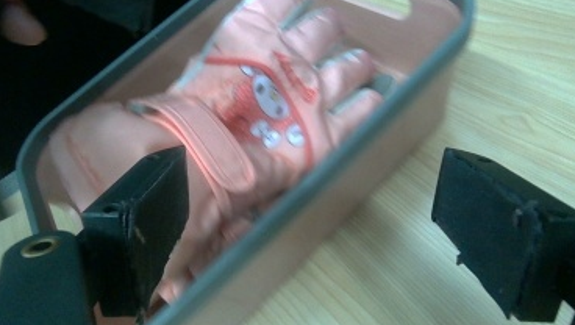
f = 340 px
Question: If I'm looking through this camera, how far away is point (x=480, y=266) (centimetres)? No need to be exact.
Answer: 8 centimetres.

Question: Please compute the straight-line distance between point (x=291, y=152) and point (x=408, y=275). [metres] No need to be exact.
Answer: Roughly 0.10 metres.

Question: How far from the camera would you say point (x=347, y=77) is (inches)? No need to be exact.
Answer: It's 8 inches away.

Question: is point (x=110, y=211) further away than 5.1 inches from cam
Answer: no

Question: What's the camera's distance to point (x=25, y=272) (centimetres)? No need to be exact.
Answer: 5 centimetres.

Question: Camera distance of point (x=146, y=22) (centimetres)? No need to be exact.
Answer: Looks like 14 centimetres.

